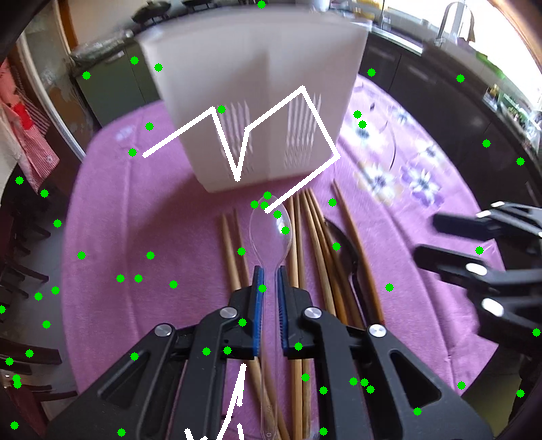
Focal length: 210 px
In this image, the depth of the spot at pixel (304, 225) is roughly 21 cm.
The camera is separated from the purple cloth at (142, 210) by 22 cm.
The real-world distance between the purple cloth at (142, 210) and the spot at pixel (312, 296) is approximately 21 cm.
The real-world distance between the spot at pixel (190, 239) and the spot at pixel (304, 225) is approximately 12 cm.
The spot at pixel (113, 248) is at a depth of 20 cm.
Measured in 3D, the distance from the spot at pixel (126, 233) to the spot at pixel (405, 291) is 32 cm.
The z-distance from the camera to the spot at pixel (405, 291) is 17 cm.
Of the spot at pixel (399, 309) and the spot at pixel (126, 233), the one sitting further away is the spot at pixel (126, 233).
